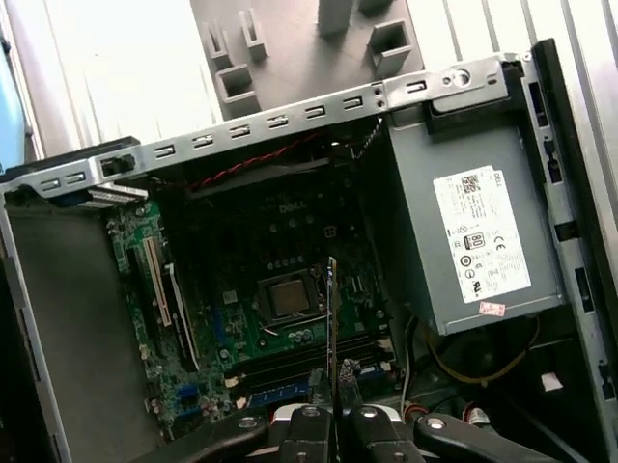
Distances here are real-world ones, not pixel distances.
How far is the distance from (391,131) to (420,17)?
228 mm

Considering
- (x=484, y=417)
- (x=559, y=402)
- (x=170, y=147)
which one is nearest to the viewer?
(x=170, y=147)

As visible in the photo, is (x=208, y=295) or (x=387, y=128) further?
(x=208, y=295)

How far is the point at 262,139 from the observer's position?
0.22 meters

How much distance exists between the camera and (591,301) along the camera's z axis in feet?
0.73

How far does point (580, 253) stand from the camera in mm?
221

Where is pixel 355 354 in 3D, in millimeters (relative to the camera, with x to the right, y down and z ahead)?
(46, 113, 367)

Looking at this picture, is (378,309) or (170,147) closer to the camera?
(170,147)

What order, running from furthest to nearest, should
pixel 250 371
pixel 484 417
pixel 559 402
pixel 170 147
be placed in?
pixel 250 371 > pixel 484 417 > pixel 559 402 > pixel 170 147

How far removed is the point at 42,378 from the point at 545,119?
33.3 cm

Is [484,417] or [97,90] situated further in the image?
[97,90]

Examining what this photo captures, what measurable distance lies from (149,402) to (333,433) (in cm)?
31.0

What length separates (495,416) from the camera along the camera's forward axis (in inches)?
12.70

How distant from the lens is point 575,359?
0.757 ft

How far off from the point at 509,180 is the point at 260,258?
22.6 cm

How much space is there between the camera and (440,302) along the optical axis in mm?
232

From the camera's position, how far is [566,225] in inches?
8.78

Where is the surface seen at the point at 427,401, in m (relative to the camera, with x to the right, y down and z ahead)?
(0.119, 0.164, 0.377)

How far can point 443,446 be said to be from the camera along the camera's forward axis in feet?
0.33

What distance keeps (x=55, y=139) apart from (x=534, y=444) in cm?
50.4

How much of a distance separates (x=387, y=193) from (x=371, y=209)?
0.294 feet

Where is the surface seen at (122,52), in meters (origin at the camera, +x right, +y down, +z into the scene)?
(-0.188, -0.187, 0.384)

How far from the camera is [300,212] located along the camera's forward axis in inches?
14.68
